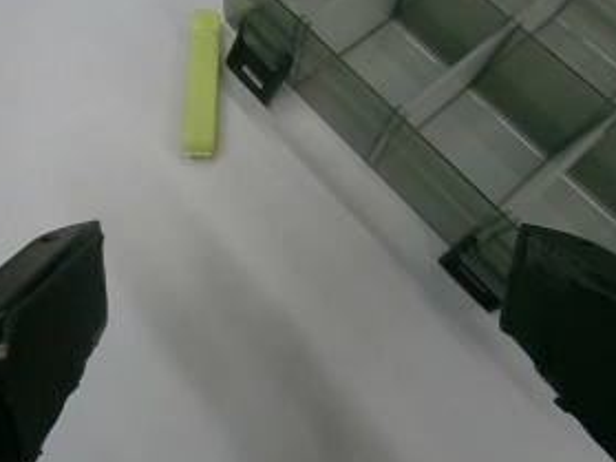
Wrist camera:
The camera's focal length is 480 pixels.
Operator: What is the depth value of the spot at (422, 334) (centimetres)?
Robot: 18.4 centimetres.
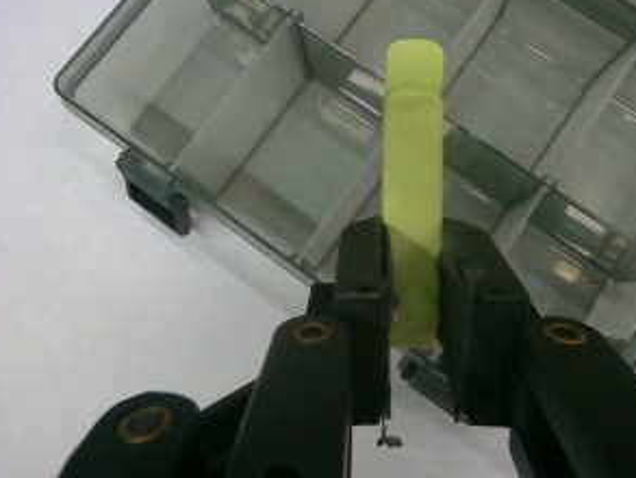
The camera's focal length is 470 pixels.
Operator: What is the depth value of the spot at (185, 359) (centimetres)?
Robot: 18.3 centimetres.
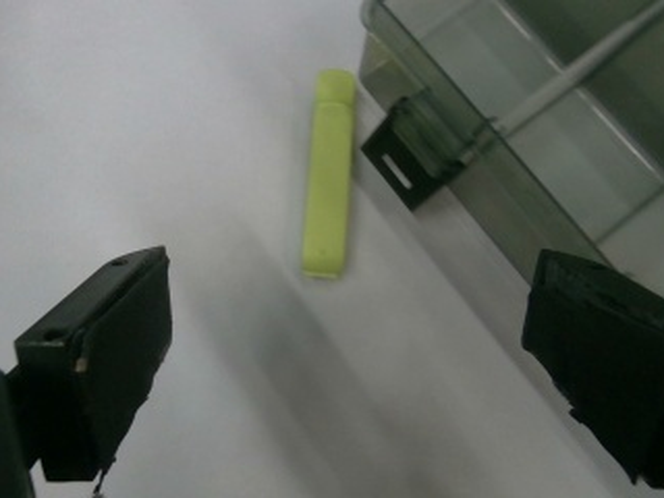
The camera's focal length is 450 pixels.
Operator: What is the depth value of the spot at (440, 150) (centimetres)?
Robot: 12.4 centimetres.
